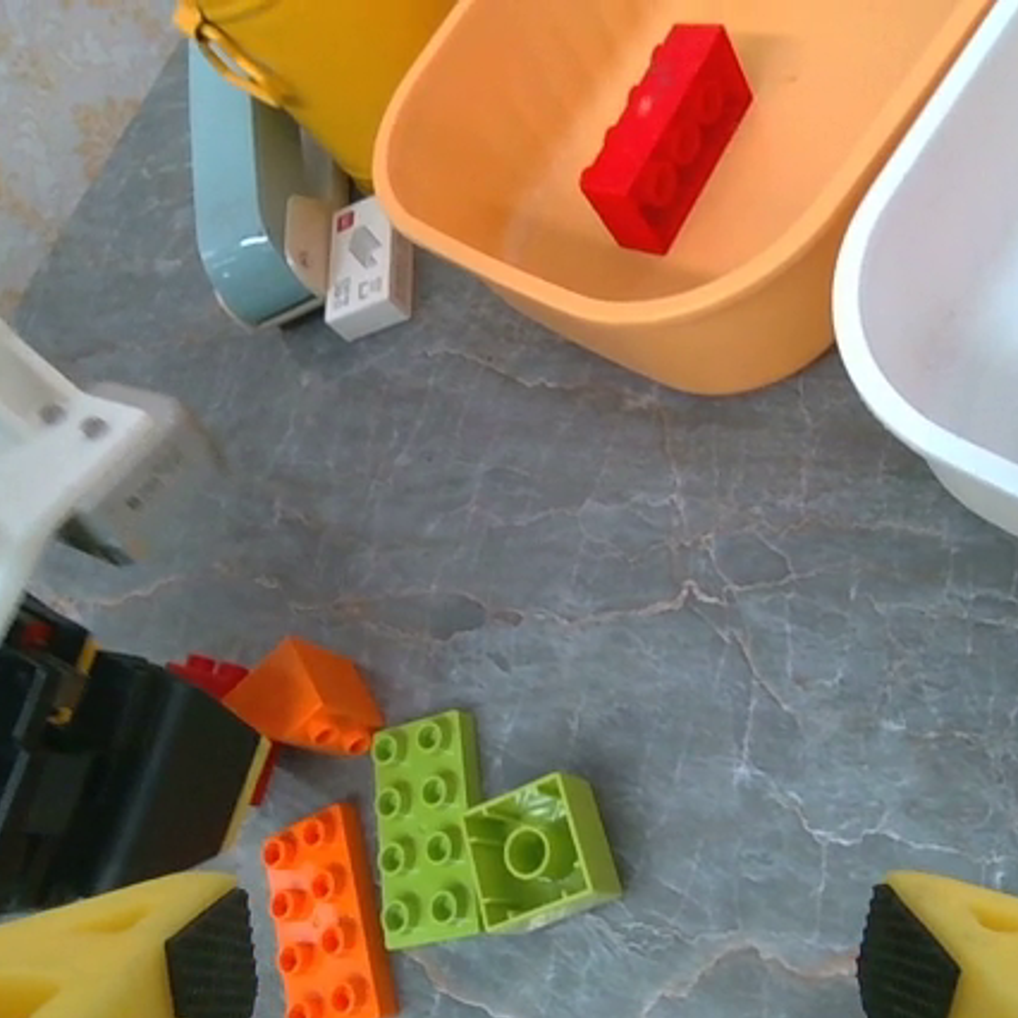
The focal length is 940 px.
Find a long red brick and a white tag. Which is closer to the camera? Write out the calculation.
Long red brick: pixel (667, 137), depth ≈ 28.5 cm
White tag: pixel (364, 259), depth ≈ 35.9 cm
Compare the depths: 28.5 < 35.9
Closer: long red brick
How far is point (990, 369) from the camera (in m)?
0.242
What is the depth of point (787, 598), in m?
0.252
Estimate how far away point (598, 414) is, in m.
0.302
